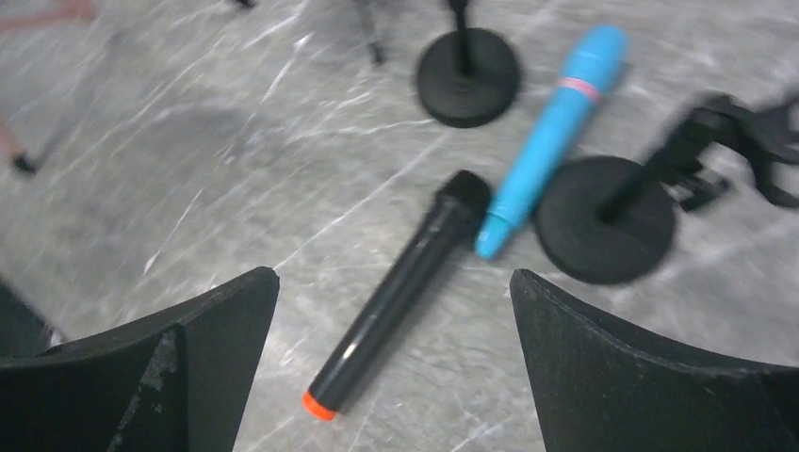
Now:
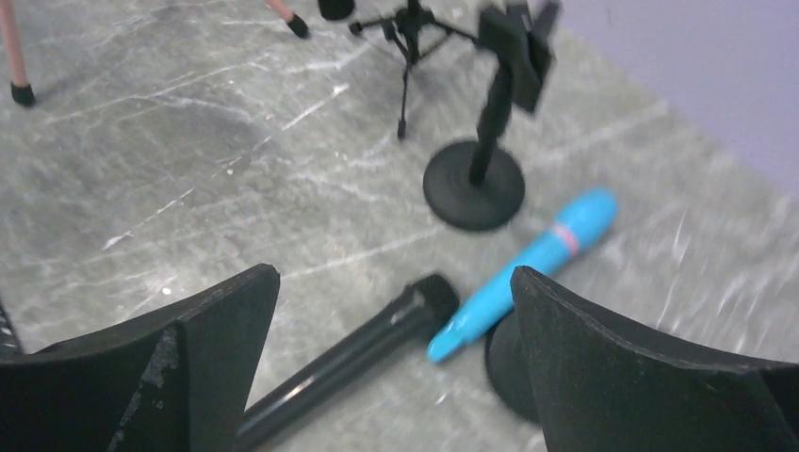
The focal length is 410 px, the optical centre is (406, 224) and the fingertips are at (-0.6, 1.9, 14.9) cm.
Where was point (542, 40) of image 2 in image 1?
out of view
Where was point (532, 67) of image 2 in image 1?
out of view
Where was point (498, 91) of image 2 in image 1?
out of view
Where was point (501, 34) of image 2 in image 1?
out of view
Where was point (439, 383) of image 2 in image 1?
[500, 278]
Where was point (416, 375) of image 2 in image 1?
[475, 278]
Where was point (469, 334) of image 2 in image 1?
[514, 220]
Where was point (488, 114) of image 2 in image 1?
out of view
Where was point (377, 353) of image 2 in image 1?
[427, 273]
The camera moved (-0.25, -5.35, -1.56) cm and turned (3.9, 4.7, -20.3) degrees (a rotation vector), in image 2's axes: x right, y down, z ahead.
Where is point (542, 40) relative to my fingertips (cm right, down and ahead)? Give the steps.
In image 1: out of view, so can't triangulate
Depth ≈ 23.3 cm
Right of the camera = (x − centre x) × depth ÷ focal length = (542 − 406) × 23.3 ÷ 410 = 7.7 cm
Down from the camera = (y − centre y) × depth ÷ focal length = (40 − 224) × 23.3 ÷ 410 = -10.5 cm
From the fingertips = (right, down, depth) − fingertips = (7.7, -10.5, 23.3) − (-0.6, 1.9, 14.9) = (8.3, -12.4, 8.4) cm
Would the fingertips close on that exact spot? no
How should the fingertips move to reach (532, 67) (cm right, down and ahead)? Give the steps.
In image 1: out of view, so can't triangulate
Depth ≈ 23.2 cm
Right of the camera = (x − centre x) × depth ÷ focal length = (532 − 406) × 23.2 ÷ 410 = 7.1 cm
Down from the camera = (y − centre y) × depth ÷ focal length = (67 − 224) × 23.2 ÷ 410 = -8.9 cm
From the fingertips = (right, down, depth) − fingertips = (7.1, -8.9, 23.2) − (-0.6, 1.9, 14.9) = (7.7, -10.8, 8.3) cm
Would the fingertips close on that exact spot? no
